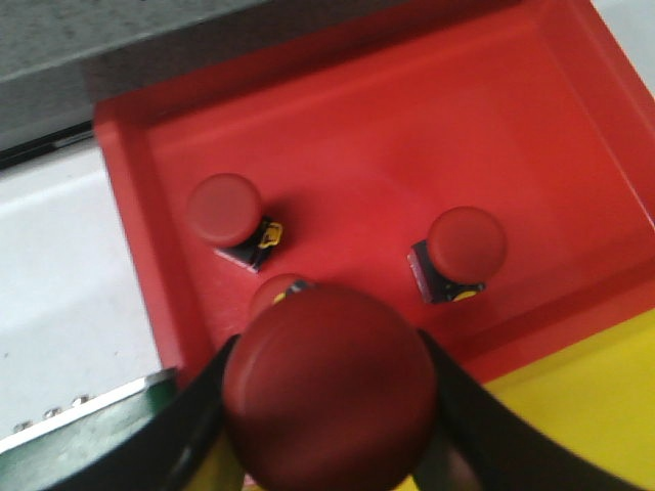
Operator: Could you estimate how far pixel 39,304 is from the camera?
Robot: Around 12.4 inches.
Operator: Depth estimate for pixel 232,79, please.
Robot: Estimated at 12.6 inches.
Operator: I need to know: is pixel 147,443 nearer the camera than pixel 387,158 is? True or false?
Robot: True
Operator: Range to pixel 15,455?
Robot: The depth is 8.9 inches.
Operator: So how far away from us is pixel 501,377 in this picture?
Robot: Estimated at 11.5 inches.
